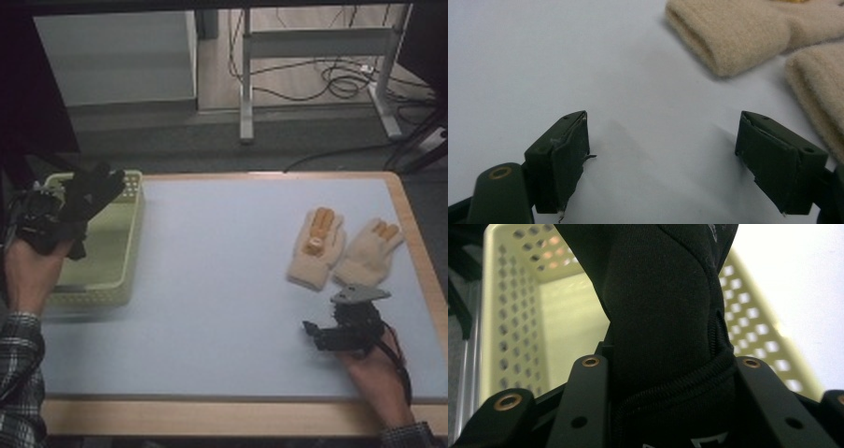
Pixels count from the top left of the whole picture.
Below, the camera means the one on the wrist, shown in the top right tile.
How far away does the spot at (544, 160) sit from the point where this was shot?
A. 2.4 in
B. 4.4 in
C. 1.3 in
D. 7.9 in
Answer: A.
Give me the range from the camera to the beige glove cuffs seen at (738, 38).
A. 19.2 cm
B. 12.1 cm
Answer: B.
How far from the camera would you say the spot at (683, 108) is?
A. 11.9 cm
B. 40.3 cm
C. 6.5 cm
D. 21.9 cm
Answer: A.
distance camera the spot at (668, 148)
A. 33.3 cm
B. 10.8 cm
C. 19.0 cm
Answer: B.
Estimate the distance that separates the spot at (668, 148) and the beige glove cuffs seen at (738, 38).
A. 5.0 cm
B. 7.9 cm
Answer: B.
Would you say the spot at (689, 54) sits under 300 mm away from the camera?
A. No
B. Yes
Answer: B.
